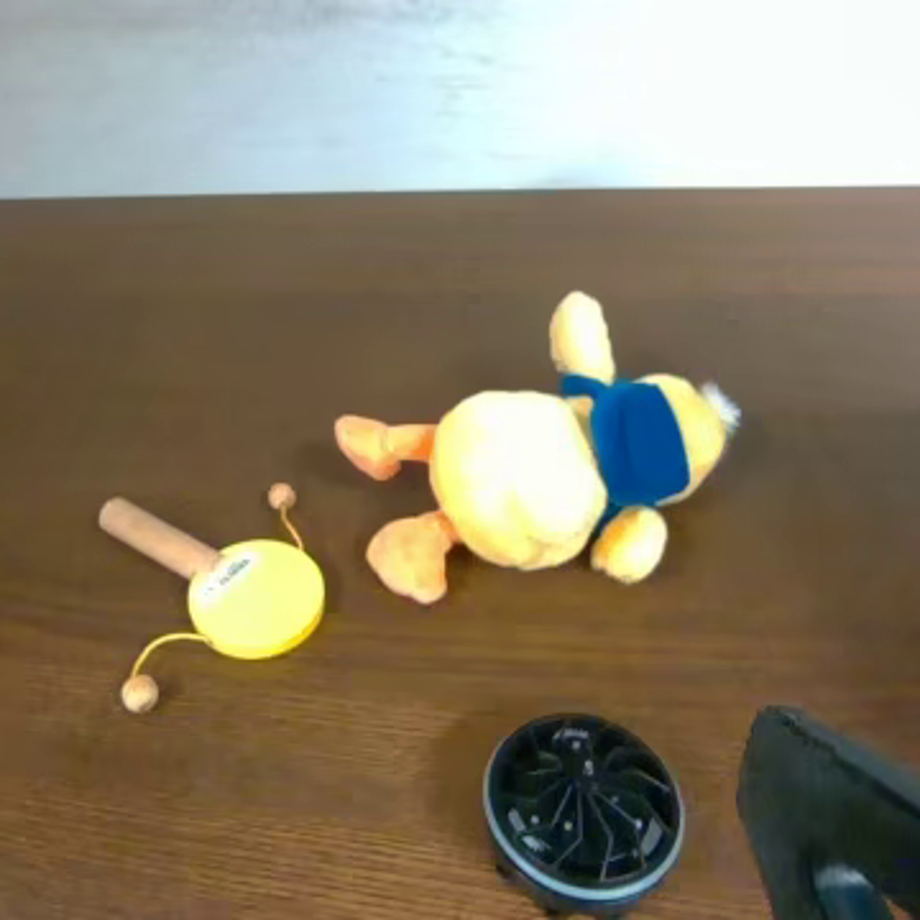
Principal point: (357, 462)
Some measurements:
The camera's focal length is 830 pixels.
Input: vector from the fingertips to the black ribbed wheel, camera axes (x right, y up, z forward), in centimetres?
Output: 6.1, -5.4, 12.3
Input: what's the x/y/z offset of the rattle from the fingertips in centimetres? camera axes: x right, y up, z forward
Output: -3.5, -0.9, 21.3
